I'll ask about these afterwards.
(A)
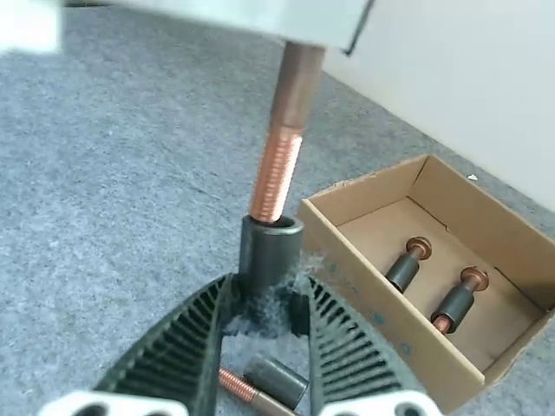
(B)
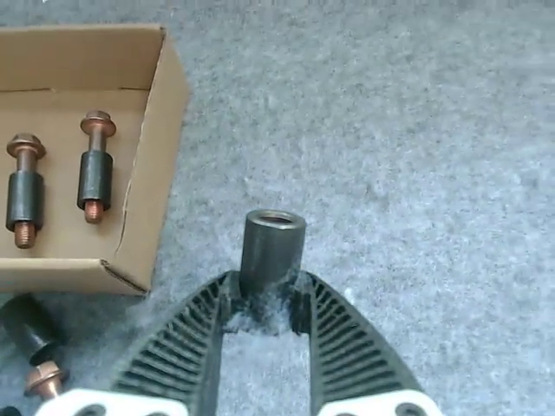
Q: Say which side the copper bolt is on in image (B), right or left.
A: left
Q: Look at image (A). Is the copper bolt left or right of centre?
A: right
